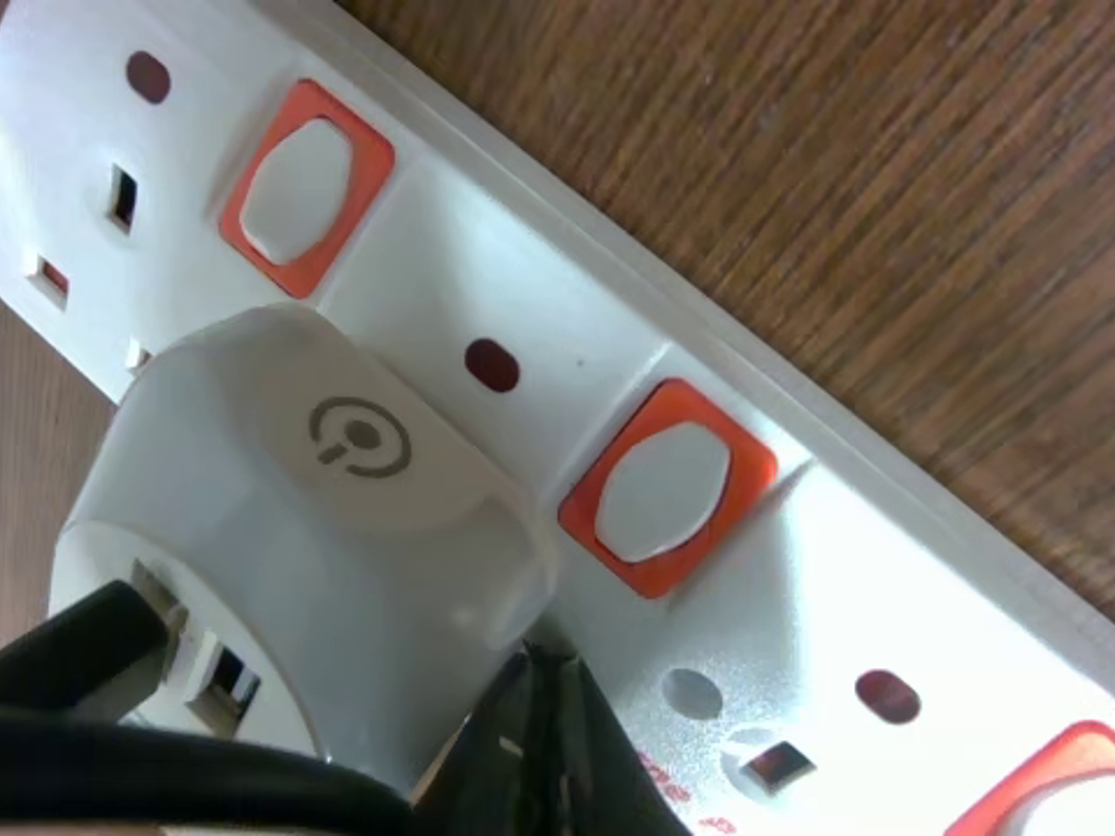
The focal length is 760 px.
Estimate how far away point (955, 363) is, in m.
0.09
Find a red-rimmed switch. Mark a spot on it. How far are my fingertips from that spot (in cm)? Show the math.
Where the fingertips would meet: at (549, 694), depth ≈ 9.5 cm
Red-rimmed switch: at (674, 486), depth ≈ 8.1 cm
Ahead = object depth − fingertip depth = 8.1 − 9.5 = -1.4 cm
Right of the fingertips ≈ 1.3 cm
Down from the fingertips ≈ -2.7 cm
Straight-line distance = √(ahead² + right² + down²) = √((-1.4)² + 1.3² + (-2.7)²) = 3.3 cm
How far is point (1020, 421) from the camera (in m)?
0.09
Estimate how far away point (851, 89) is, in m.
0.08
